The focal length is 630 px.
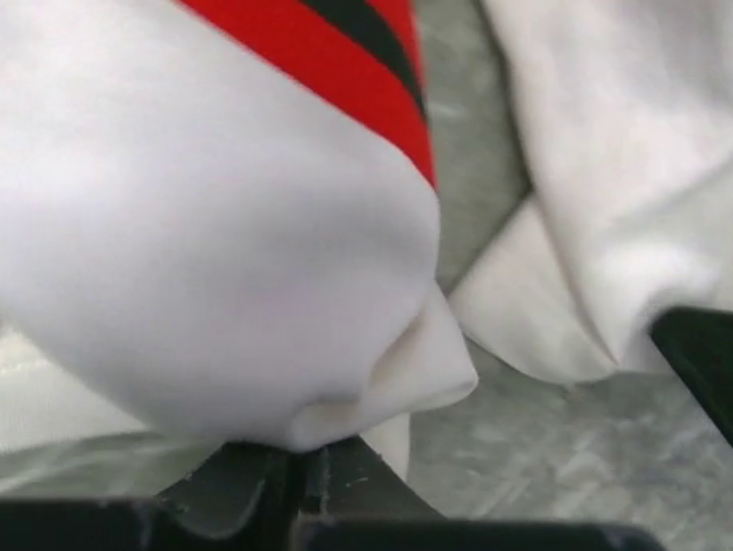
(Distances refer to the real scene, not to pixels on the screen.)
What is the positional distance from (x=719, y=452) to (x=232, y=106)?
0.805 feet

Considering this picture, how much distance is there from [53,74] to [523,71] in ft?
0.41

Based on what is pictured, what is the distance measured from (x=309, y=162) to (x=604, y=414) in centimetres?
16.7

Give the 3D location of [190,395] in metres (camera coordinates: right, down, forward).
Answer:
(-0.031, 0.021, 0.106)

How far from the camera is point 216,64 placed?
0.11 meters

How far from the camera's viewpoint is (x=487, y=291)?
0.19 metres

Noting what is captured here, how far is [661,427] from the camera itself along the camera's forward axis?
0.24 meters

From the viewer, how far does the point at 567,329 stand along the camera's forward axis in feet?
0.63

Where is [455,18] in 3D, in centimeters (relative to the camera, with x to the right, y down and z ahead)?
(2.5, -7.1, 17.9)

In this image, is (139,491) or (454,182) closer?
(139,491)

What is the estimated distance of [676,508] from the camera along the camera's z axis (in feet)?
0.83

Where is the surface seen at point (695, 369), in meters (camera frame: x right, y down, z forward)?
(0.093, 0.027, 0.179)

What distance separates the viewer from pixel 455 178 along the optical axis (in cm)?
18.8

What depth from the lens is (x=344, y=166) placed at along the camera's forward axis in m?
0.11

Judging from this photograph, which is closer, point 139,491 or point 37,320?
point 37,320

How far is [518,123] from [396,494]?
0.14m

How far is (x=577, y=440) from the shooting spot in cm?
22.5

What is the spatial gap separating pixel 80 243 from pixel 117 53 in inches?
1.29

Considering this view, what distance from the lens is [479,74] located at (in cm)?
18.5

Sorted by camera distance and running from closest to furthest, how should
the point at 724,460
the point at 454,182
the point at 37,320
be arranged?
the point at 37,320 < the point at 454,182 < the point at 724,460

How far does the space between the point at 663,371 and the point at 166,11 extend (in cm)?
17.6

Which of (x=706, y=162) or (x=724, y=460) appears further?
(x=724, y=460)

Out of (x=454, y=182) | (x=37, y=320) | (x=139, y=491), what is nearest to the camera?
(x=37, y=320)
